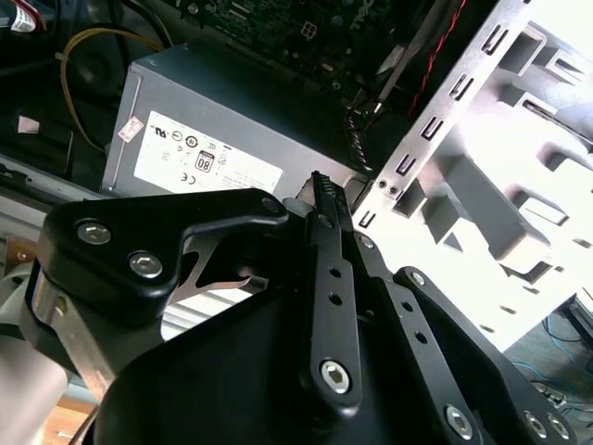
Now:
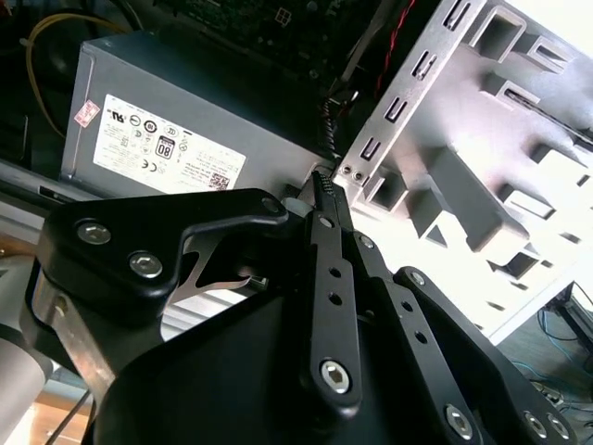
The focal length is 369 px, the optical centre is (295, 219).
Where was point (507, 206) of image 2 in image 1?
[522, 213]
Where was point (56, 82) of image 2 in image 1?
[86, 94]
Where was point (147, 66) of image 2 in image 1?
[190, 84]
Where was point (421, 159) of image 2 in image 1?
[437, 167]
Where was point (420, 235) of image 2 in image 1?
[437, 241]
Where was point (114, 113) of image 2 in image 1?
[157, 129]
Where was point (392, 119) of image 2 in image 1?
[428, 136]
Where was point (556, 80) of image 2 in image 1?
[573, 91]
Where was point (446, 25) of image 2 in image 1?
[484, 50]
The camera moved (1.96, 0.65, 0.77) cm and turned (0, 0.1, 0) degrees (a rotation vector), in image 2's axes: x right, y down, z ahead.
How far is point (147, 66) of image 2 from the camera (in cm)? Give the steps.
In image 1: (190, 84)
Lens distortion: small
Without the rotation = (190, 84) rotated by (0, -0.1, 0) degrees = (189, 84)
Disparity in x = 189 - 147 = 42 px
Pixels from centre = 189 - 295 = -106 px
Depth = (focal length * move right - pixels from centre * move ahead) / disparity = (369 * 1.96 - (-106) * 0.77) / 42 = (723.24 - (-81.62)) / 42 = 804.86 / 42 = 19.2 cm
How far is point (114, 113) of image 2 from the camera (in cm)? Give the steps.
In image 1: (157, 129)
Lens distortion: small
Without the rotation = (157, 129) rotated by (0, -0.1, 0) degrees = (156, 129)
Disparity in x = 156 - 114 = 42 px
Pixels from centre = 156 - 295 = -139 px
Depth = (focal length * move right - pixels from centre * move ahead) / disparity = (369 * 1.96 - (-139) * 0.77) / 42 = (723.24 - (-107.03)) / 42 = 830.27 / 42 = 19.8 cm
